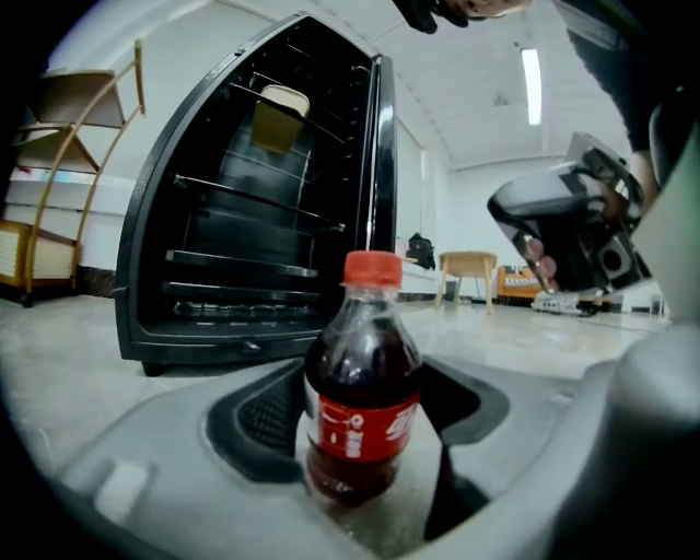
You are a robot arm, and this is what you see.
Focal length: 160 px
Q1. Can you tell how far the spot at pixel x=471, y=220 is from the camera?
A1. Around 2903 millimetres.

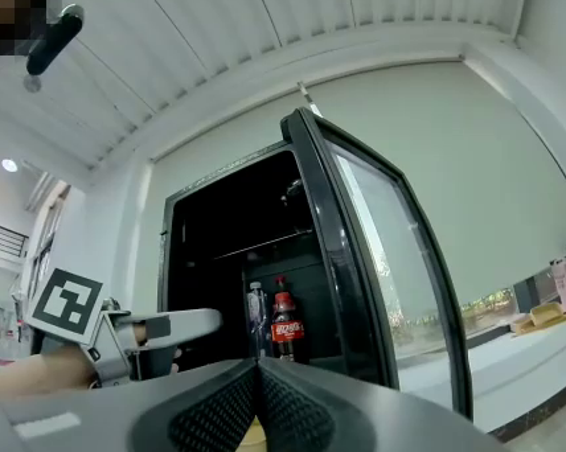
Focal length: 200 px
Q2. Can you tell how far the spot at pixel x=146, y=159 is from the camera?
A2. Around 2123 millimetres.

